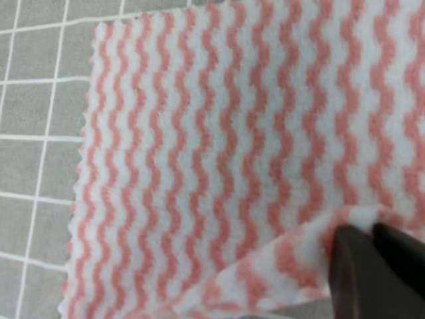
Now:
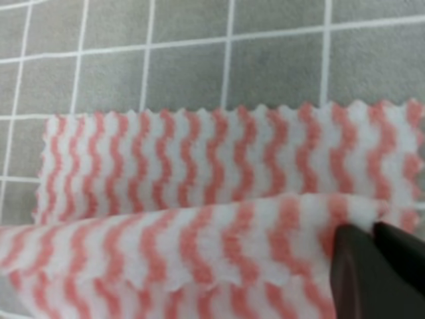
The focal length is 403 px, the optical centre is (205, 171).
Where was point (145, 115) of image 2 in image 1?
[191, 9]
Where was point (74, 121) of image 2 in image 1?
[121, 25]
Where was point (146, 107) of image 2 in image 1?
[192, 3]
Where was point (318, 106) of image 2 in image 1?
out of view
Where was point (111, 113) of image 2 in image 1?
[159, 11]
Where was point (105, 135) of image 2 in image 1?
[152, 32]
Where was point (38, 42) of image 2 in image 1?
out of view
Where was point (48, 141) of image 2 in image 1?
[97, 42]
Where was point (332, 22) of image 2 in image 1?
out of view
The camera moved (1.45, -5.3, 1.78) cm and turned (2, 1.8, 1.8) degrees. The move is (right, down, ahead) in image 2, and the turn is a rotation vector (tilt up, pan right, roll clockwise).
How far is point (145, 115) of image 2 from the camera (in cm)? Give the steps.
Match in image 1: (191, 9)
Lens distortion: small
With the camera's turn undone = (191, 9) rotated by (-2, -1.8, -1.8) degrees = (174, 26)
Disparity in y = 26 - 115 = -89 px
Pixels from centre = 26 - 171 = -145 px
Depth = (focal length * move down - pixels from centre * move ahead) / disparity = (403 * (-5.3) - (-145) * 1.78) / (-89) = (-2135.9 - (-258.1)) / (-89) = -1877.8 / (-89) = 21.1 cm
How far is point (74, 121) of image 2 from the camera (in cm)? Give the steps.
Match in image 1: (121, 25)
Lens distortion: small
With the camera's turn undone = (121, 25) rotated by (-2, -1.8, -1.8) degrees = (104, 43)
Disparity in y = 43 - 121 = -78 px
Pixels from centre = 43 - 171 = -128 px
Depth = (focal length * move down - pixels from centre * move ahead) / disparity = (403 * (-5.3) - (-128) * 1.78) / (-78) = (-2135.9 - (-227.84)) / (-78) = -1908.06 / (-78) = 24.5 cm
